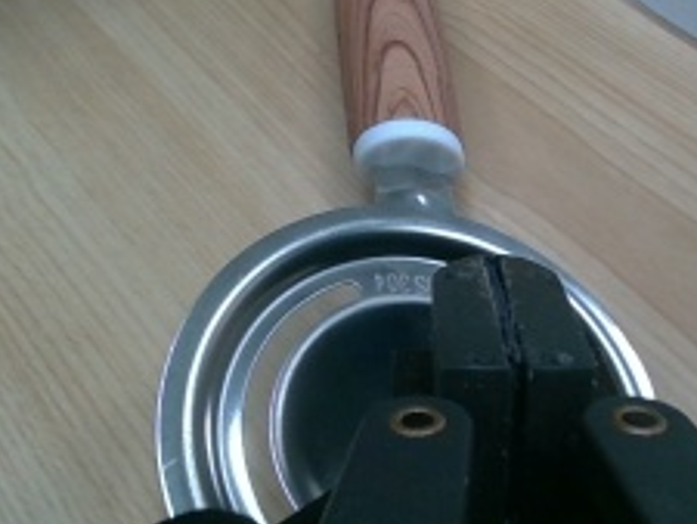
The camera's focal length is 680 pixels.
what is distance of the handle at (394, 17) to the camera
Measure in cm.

14.3

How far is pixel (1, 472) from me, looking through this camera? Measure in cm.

11.6

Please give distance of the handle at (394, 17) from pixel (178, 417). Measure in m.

0.092

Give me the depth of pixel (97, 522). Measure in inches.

4.3

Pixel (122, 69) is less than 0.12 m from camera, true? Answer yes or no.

no

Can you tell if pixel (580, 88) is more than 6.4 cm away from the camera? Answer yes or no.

yes

